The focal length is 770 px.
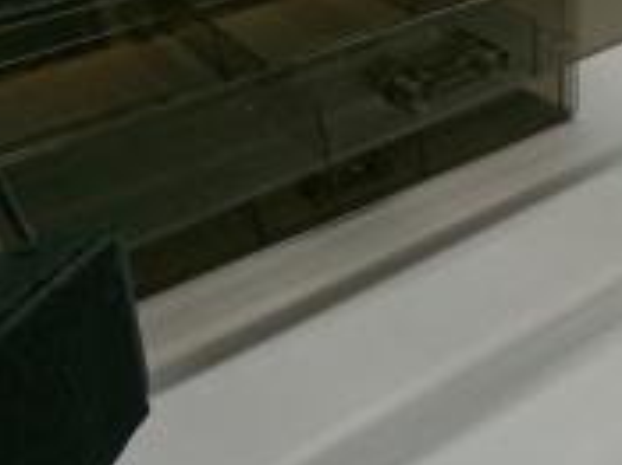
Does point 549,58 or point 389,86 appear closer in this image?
point 389,86

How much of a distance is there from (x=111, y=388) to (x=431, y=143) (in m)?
0.255

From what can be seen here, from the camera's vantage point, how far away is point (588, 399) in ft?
0.691

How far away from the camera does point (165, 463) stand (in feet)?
0.748

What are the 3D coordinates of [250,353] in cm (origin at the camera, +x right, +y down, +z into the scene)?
(-1.9, 4.0, 26.0)

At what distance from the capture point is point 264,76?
0.197m

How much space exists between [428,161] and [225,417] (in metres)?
0.143

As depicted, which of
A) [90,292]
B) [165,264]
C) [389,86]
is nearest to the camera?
[90,292]

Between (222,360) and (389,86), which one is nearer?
(389,86)

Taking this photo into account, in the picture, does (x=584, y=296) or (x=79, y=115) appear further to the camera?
(x=79, y=115)

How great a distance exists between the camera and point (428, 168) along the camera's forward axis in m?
0.326

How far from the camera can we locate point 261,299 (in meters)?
0.284

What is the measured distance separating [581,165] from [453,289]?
0.095 metres

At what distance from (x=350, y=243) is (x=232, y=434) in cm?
9.7

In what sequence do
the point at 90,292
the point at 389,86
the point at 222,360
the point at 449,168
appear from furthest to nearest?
the point at 449,168 > the point at 222,360 > the point at 389,86 > the point at 90,292

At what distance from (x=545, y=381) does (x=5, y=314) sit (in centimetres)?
18.0

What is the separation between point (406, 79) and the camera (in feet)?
0.701

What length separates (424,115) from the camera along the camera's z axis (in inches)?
8.67

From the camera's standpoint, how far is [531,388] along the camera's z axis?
219 millimetres

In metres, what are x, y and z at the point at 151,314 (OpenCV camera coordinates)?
(-0.055, 0.030, 0.290)

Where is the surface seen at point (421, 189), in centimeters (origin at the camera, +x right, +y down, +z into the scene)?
(4.7, -1.8, 32.3)

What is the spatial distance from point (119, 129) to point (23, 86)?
130 millimetres

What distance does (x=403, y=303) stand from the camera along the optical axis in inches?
10.42
